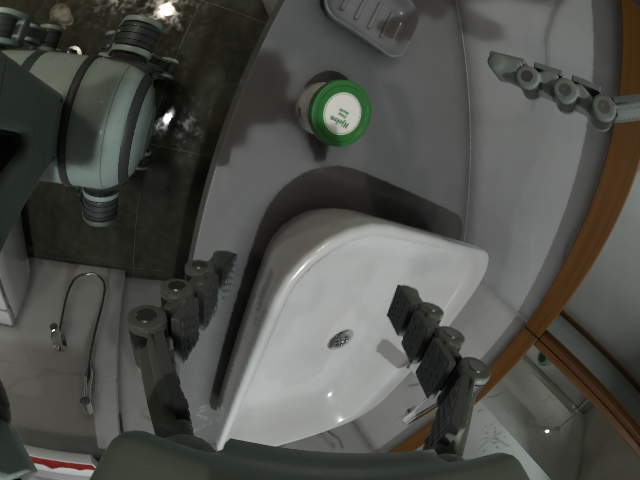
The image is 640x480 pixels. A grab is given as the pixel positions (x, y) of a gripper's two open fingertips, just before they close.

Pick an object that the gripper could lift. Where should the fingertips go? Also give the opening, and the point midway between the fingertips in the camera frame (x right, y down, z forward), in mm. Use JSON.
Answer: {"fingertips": [[317, 148], [337, 71]], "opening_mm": 90, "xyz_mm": [8, -140, 264]}

